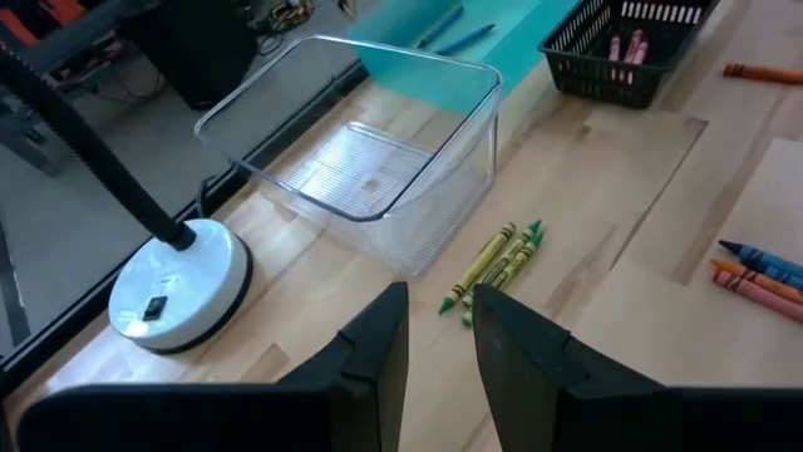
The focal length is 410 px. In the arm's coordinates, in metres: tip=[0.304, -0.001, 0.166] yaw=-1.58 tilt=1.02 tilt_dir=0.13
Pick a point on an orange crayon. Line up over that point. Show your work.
Orange crayon: at (771, 286)
Going straight down, the gripper lands at: (487, 435)
Gap right in the picture ≈ 0.181 m
Gap up in the picture ≈ 0.070 m
Picture right, in the arm's axes = (cos(yaw), sin(yaw)) = (cos(-1.58), sin(-1.58)) = (-0.009, -1.000)
Picture up, in the arm's axes = (-sin(yaw), cos(yaw)) = (1.000, -0.009)
Move = gap right × picture right + gap up × picture up = 0.181 × (-0.009, -1.000) + 0.070 × (1.000, -0.009) = (0.068, -0.182) m
Goal = tip + move = (0.304, -0.001) + (0.068, -0.182) = (0.372, -0.183) m
Distance to move = √(0.068² + (-0.182)²) = 0.194 m
Lined up already (within 0.02 m)? 0.194 ≥ 0.02, so no
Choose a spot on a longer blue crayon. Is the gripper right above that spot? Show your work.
Longer blue crayon: at (757, 259)
Going straight down, the gripper lands at: (487, 435)
Gap right in the picture ≈ 0.183 m
Gap up in the picture ≈ 0.090 m
Picture right, in the arm's axes = (cos(yaw), sin(yaw)) = (cos(-1.58), sin(-1.58)) = (-0.009, -1.000)
Picture up, in the arm's axes = (-sin(yaw), cos(yaw)) = (1.000, -0.009)
Move = gap right × picture right + gap up × picture up = 0.183 × (-0.009, -1.000) + 0.090 × (1.000, -0.009) = (0.088, -0.184) m
Goal = tip + move = (0.304, -0.001) + (0.088, -0.184) = (0.392, -0.185) m
Distance to move = √(0.088² + (-0.184)²) = 0.204 m
Lined up (within 0.02 m)? 0.204 ≥ 0.02, so no
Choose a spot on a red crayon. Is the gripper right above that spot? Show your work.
Red crayon: at (737, 284)
Going straight down, the gripper lands at: (487, 435)
Gap right in the picture ≈ 0.165 m
Gap up in the picture ≈ 0.075 m
Picture right, in the arm's axes = (cos(yaw), sin(yaw)) = (cos(-1.58), sin(-1.58)) = (-0.009, -1.000)
Picture up, in the arm's axes = (-sin(yaw), cos(yaw)) = (1.000, -0.009)
Move = gap right × picture right + gap up × picture up = 0.165 × (-0.009, -1.000) + 0.075 × (1.000, -0.009) = (0.074, -0.166) m
Goal = tip + move = (0.304, -0.001) + (0.074, -0.166) = (0.378, -0.167) m
Distance to move = √(0.074² + (-0.166)²) = 0.182 m
Lined up (within 0.02 m)? 0.182 ≥ 0.02, so no
